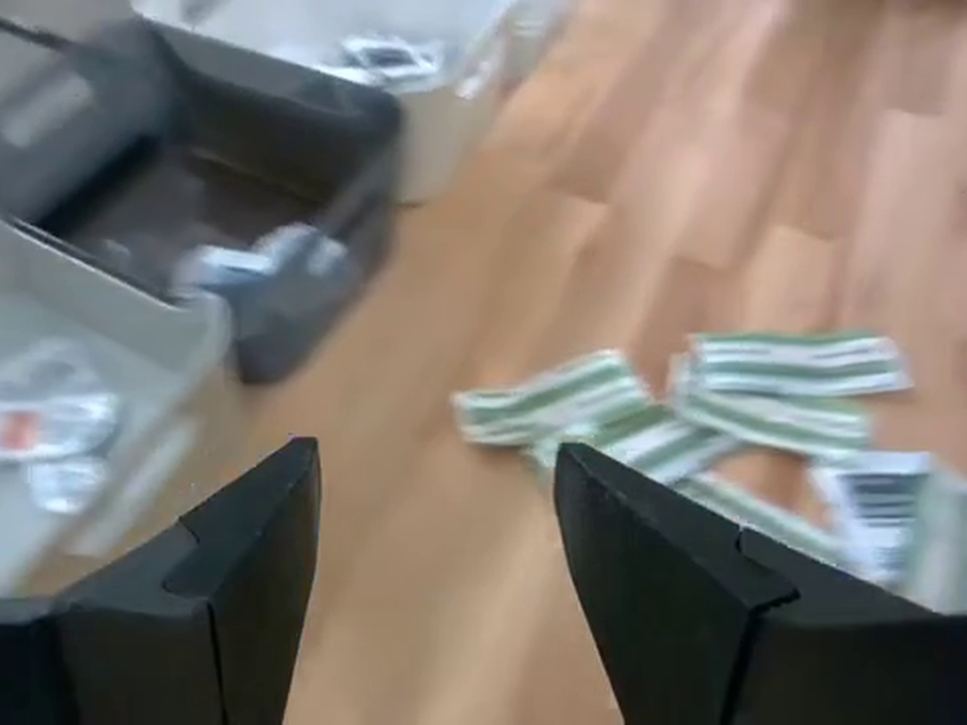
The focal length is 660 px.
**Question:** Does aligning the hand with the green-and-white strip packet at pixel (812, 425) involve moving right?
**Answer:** yep

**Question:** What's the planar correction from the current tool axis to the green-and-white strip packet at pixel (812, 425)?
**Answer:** right: 7.1 in; down: 2.7 in

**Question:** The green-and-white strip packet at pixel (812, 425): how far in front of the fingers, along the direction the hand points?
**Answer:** 6.6 in

